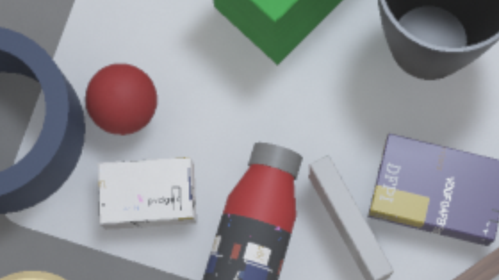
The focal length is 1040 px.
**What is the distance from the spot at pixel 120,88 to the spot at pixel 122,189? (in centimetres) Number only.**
6

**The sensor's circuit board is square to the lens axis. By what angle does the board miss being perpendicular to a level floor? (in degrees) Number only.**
76

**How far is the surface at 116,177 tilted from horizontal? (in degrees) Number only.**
0

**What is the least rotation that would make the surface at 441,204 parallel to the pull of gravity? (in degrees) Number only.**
90

